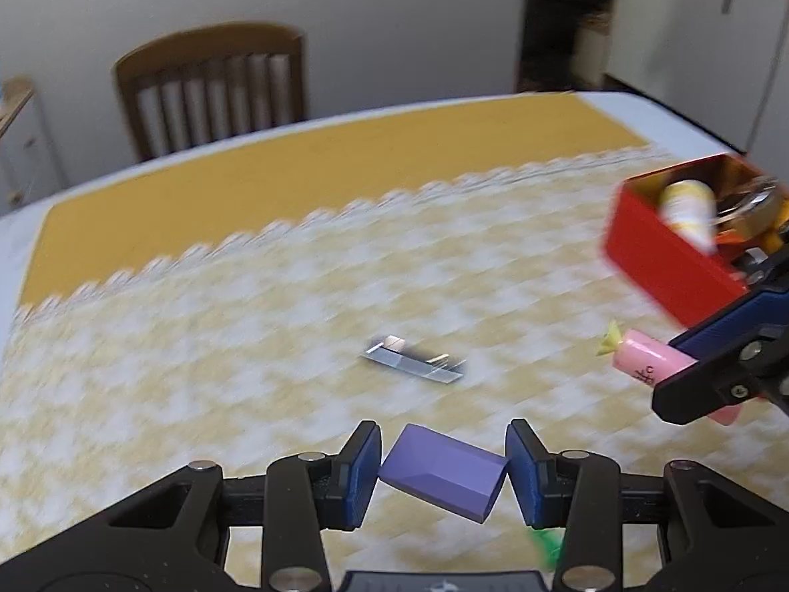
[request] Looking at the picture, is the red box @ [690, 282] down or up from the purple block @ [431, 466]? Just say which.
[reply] up
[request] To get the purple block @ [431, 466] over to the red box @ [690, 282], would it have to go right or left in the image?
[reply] right
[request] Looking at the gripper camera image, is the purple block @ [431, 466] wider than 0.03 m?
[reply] no
